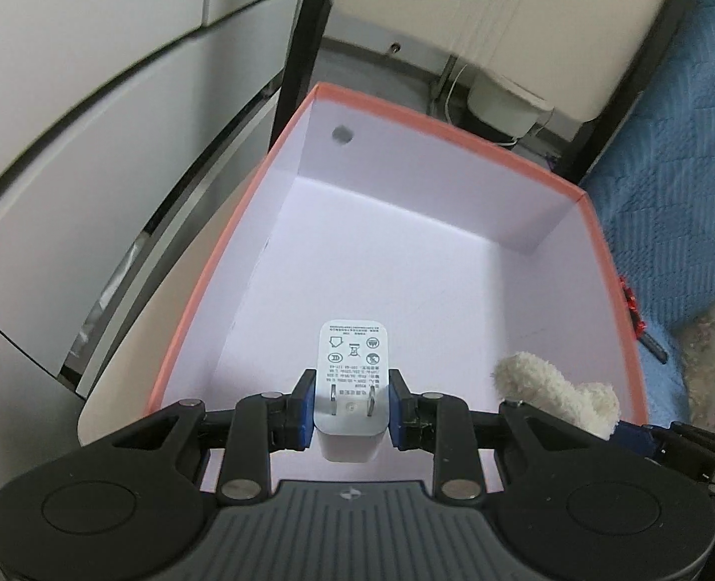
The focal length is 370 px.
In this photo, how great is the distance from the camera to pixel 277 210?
13.56 inches

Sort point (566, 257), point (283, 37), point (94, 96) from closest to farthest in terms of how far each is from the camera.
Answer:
point (94, 96) < point (566, 257) < point (283, 37)

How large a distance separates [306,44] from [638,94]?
34.6cm

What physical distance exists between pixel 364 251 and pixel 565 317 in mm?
214

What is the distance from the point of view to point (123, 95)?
261mm

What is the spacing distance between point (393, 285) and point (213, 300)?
187 millimetres

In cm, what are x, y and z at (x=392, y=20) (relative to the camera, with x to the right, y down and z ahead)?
(3.4, -25.9, 29.0)

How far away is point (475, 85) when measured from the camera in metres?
1.261

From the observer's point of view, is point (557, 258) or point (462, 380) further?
point (557, 258)

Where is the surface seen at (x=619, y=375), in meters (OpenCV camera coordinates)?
(0.212, 0.068, 0.244)

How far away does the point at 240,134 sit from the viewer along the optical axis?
1.989ft

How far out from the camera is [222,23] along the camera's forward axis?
35.3 cm

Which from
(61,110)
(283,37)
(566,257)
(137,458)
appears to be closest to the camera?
(137,458)

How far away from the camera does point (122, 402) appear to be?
22.9 centimetres

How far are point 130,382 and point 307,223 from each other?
0.719 ft

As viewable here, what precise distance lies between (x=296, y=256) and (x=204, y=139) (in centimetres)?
28.7

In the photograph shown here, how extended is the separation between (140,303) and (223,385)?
273 mm

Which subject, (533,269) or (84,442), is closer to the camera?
(84,442)

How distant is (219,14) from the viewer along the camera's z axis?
12.90 inches

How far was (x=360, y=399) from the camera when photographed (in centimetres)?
13.5

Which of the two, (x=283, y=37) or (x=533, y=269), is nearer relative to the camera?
(x=533, y=269)

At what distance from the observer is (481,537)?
4.7 centimetres

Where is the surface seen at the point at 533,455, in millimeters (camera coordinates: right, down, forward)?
(38, 35, 68)
